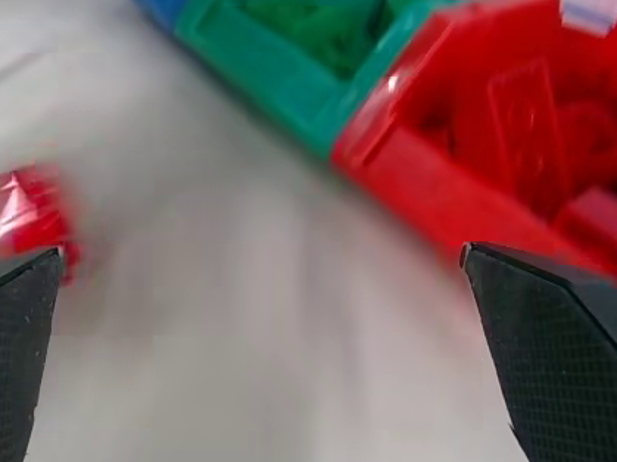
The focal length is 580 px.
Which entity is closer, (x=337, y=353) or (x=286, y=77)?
(x=337, y=353)

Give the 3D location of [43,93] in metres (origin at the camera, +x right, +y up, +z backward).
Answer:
(-0.132, 0.069, -0.275)

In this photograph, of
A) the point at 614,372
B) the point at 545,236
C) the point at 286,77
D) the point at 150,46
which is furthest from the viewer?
the point at 150,46

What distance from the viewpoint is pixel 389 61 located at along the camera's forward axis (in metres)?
0.220

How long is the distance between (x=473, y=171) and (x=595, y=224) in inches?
1.61

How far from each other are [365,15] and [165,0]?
0.128 m

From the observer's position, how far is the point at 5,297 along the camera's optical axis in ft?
0.240

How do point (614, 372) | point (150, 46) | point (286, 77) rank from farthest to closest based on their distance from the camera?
point (150, 46)
point (286, 77)
point (614, 372)

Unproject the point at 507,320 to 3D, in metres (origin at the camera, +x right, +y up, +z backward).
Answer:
(0.030, -0.013, -0.092)

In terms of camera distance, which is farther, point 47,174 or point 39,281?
point 47,174

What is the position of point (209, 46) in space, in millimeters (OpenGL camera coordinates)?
(-46, 86, -265)

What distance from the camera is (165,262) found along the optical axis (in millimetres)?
211

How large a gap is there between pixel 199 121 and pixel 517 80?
0.142m

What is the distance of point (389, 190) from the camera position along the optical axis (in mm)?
214

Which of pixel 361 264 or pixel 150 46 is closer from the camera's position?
pixel 361 264

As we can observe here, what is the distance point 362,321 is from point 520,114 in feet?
0.293

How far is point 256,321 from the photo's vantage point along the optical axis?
0.201 metres

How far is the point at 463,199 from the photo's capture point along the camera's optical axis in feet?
0.671

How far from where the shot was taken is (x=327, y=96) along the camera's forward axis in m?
0.231

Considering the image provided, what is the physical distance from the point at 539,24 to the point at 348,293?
0.461 feet

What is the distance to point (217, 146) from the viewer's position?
264mm

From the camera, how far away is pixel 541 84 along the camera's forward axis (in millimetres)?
211

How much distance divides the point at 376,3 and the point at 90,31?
171 mm
